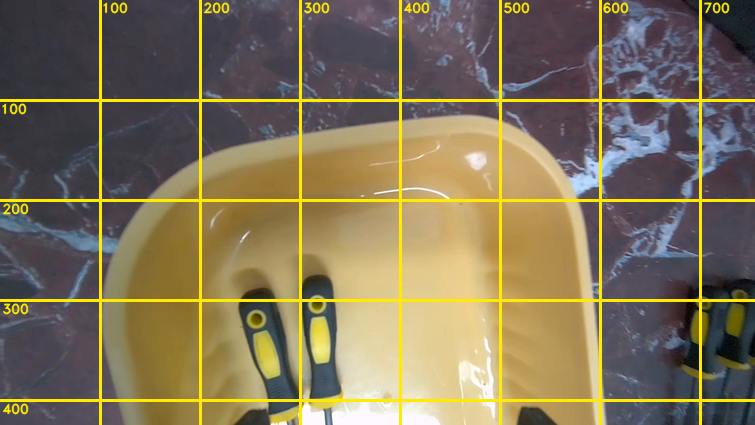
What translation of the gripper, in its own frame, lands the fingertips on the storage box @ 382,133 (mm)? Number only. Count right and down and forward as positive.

(-3, -72, 44)

